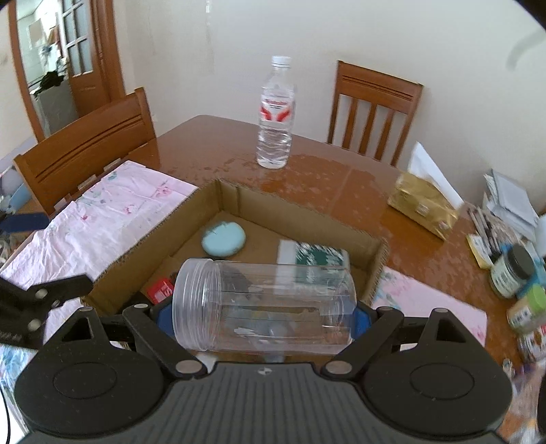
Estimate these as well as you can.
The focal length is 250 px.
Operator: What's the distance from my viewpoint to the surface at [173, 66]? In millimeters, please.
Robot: ~1294 millimeters
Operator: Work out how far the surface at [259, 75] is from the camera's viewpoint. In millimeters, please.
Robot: ~1134 millimeters
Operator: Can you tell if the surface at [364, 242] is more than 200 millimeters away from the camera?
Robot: yes
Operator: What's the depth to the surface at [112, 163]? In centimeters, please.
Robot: ~56.0 centimeters
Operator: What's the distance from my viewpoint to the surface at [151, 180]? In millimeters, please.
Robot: ~454 millimeters
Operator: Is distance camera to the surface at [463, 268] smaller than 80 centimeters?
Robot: yes
